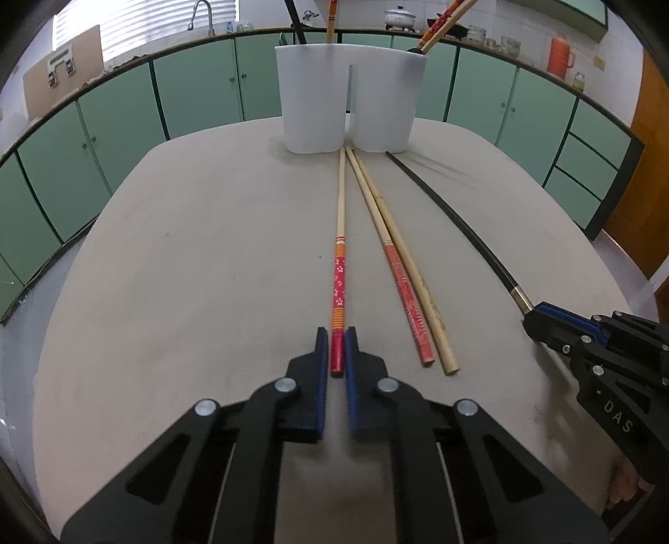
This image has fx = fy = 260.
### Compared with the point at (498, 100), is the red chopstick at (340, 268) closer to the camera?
Yes.

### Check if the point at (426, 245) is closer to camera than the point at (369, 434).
No.

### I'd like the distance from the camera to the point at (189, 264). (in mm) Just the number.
156

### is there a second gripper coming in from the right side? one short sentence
Yes, a black gripper marked DAS is at the right.

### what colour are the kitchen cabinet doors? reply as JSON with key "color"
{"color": "green"}

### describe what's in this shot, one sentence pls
A wrist or gripper camera view of a kitchen, with several chopsticks lying on a pale table in front of white holders that have more sticks in them, and a second black gripper at the right.

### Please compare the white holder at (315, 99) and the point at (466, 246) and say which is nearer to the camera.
point at (466, 246)

